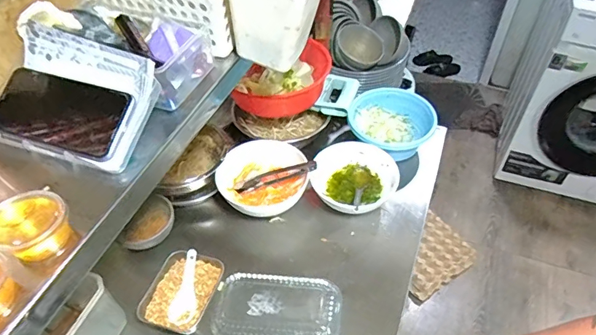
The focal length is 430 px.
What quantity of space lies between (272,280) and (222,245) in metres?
0.197

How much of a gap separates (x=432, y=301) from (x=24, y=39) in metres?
1.506

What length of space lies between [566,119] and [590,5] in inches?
19.08

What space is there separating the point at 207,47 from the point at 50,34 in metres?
0.161

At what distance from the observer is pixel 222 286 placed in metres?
0.771

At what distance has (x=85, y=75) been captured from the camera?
19.19 inches

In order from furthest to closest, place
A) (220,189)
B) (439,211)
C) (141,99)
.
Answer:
(439,211), (220,189), (141,99)

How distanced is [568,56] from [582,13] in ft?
0.497

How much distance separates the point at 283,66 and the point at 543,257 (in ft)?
5.312

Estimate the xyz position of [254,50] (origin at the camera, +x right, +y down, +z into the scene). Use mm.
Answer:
(-52, -145, 569)

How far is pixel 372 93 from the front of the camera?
1032mm

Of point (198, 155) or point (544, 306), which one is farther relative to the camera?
point (544, 306)

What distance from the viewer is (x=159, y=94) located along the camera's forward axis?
51.3 centimetres

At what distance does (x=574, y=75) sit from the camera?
149.0 cm

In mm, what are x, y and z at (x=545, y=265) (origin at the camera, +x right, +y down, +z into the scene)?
(1024, 403, 1674)

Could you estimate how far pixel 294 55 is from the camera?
0.555m

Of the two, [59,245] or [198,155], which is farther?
[198,155]

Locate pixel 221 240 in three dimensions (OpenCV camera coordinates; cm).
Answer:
(-15.6, 15.4, 91.9)

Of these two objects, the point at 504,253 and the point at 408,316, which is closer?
the point at 408,316

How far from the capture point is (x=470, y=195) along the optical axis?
1999 mm

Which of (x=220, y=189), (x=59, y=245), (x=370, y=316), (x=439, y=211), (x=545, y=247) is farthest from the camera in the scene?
(x=439, y=211)

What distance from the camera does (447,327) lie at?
5.042 feet

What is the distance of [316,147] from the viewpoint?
1031 mm
